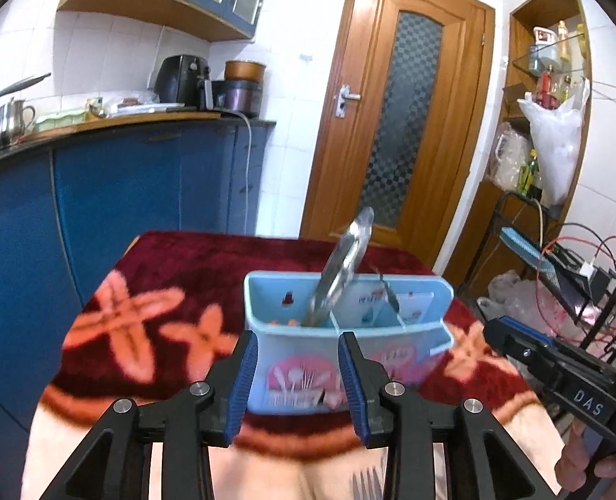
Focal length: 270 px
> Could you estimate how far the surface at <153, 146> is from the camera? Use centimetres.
63 centimetres
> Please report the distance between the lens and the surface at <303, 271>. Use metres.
0.41 metres
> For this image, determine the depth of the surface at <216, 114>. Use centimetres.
84 centimetres
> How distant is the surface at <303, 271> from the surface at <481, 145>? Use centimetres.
139 centimetres
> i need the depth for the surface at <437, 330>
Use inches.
7 inches
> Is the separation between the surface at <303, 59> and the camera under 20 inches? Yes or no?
no
